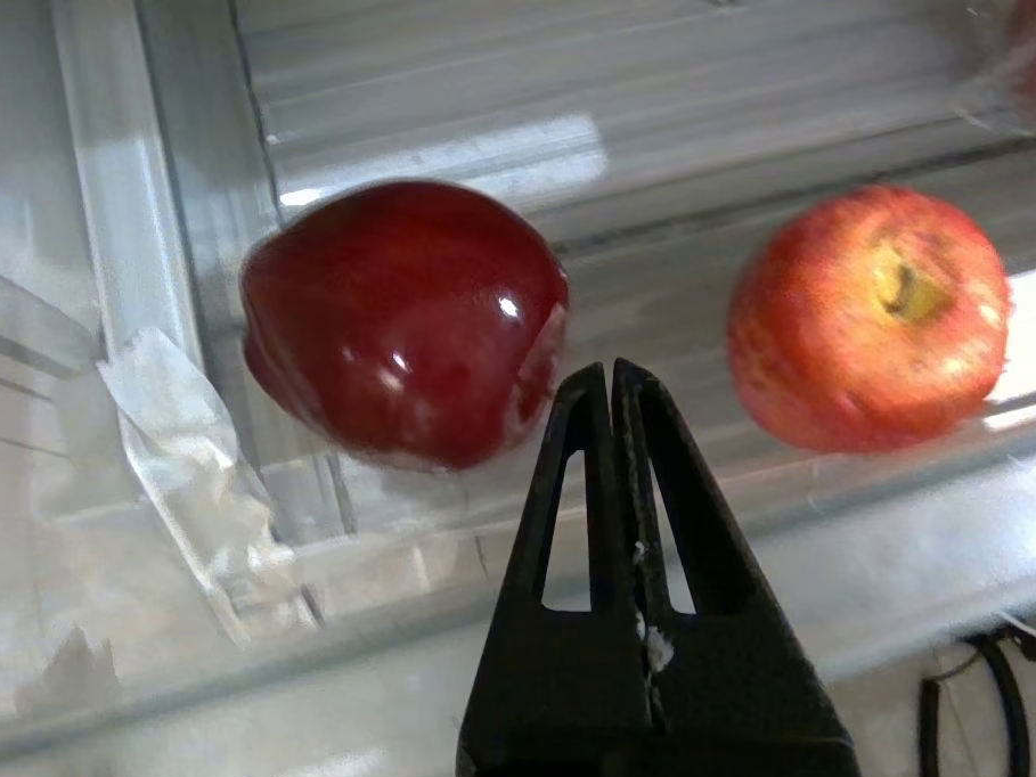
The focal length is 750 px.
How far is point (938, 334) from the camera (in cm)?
18.5
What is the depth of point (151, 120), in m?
0.203
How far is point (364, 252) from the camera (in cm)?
18.0
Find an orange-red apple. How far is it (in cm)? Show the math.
Pixel: (869, 316)
Endpoints: (727, 320), (1010, 320)
Apparent size = 1010 - 727 = 283 px
True size ≈ 7.1 cm
Distance from the camera = focal length · true size / apparent size = 750 · 7.1 / 283 = 18.8 cm
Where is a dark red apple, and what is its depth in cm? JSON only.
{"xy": [406, 321], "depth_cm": 17.7}
